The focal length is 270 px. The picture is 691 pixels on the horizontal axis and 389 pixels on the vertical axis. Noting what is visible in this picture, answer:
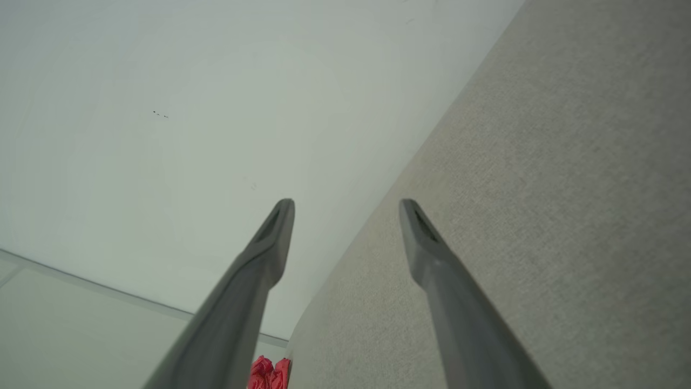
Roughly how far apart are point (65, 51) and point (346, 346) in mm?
829

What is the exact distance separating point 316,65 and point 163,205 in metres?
0.604

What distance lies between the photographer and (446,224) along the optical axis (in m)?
0.272

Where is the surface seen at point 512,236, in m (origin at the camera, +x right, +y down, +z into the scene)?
(0.127, 0.034, 0.195)

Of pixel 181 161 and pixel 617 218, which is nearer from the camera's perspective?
pixel 617 218

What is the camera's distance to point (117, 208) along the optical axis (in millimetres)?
778

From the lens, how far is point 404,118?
1.890 feet

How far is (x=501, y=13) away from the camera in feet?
1.502

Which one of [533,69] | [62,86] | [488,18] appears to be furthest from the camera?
[62,86]

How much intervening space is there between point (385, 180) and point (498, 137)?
16.28 inches

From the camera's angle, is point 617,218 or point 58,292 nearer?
point 617,218

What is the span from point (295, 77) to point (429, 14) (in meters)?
0.281

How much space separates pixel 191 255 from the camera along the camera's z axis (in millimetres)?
872

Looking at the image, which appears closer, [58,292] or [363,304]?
[363,304]

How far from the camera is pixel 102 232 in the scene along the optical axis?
837 mm

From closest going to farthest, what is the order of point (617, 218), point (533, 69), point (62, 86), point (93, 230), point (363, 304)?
point (617, 218) < point (533, 69) < point (363, 304) < point (62, 86) < point (93, 230)

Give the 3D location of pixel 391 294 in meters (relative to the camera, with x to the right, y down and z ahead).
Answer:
(0.057, 0.123, 0.313)

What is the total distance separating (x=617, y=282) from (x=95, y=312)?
1.378 meters

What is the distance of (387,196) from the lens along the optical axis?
0.476m

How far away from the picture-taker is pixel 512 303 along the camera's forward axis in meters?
0.177

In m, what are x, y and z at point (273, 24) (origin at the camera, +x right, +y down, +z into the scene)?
(-0.134, -0.319, 0.495)

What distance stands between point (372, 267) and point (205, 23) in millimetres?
552

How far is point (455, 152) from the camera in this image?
1.032 feet
